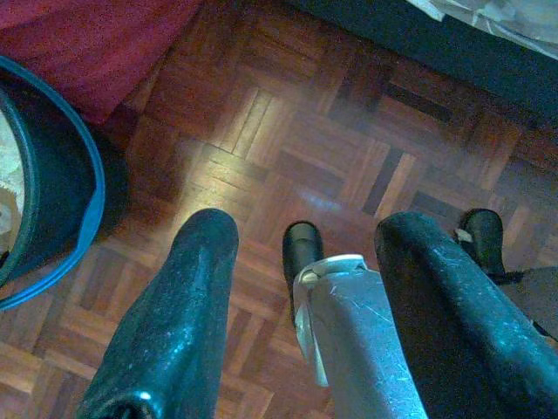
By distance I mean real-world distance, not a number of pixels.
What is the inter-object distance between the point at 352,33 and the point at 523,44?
0.919 ft

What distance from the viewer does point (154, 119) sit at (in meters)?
0.618

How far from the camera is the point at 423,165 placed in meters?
0.618

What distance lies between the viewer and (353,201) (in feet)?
2.044

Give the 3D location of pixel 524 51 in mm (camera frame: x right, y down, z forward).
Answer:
(282, -186, 403)

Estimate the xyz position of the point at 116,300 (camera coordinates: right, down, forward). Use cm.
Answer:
(-30.7, 16.6, 64.4)

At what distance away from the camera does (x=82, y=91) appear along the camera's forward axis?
489 mm

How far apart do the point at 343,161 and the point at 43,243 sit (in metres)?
0.460

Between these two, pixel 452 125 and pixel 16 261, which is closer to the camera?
pixel 16 261

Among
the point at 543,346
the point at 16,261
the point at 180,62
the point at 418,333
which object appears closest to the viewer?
the point at 543,346

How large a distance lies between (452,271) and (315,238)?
0.538 metres

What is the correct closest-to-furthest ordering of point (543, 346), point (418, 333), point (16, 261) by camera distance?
point (543, 346) → point (418, 333) → point (16, 261)

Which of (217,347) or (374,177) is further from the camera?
(374,177)

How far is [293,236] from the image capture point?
0.604m

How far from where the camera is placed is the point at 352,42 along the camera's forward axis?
59.9cm

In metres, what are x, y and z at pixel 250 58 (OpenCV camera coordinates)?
(-0.055, -0.266, 0.606)

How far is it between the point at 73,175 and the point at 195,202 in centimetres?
24.2

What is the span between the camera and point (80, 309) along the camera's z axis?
0.648m

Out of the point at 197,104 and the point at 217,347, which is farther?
the point at 197,104

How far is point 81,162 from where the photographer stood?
420 mm

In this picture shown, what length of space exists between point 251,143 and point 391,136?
0.246 m

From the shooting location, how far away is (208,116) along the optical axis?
0.615 m

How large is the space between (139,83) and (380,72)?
0.421 metres
